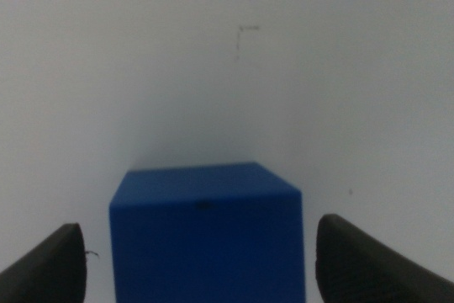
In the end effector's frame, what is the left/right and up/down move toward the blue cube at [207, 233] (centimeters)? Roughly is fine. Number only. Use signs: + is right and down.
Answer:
[+0, -1]
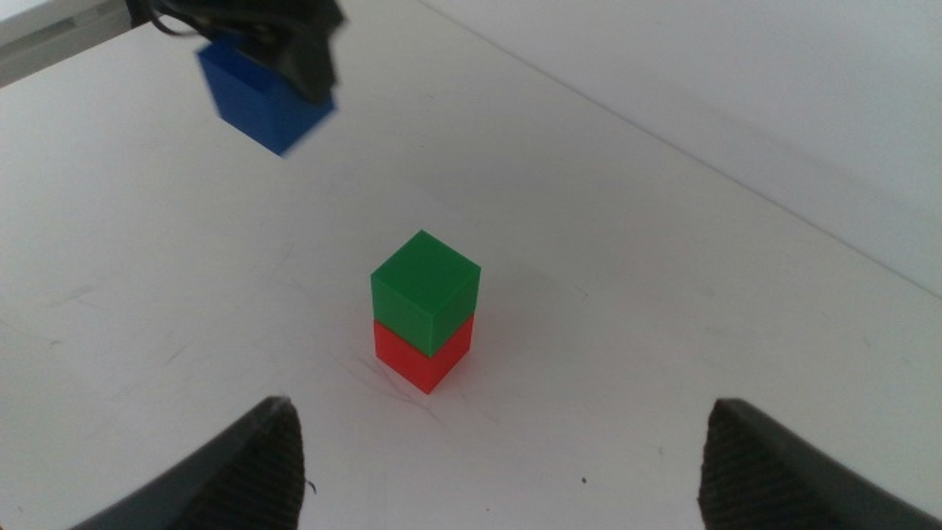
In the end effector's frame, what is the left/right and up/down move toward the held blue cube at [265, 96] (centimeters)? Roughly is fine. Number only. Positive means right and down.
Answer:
[-11, -4]
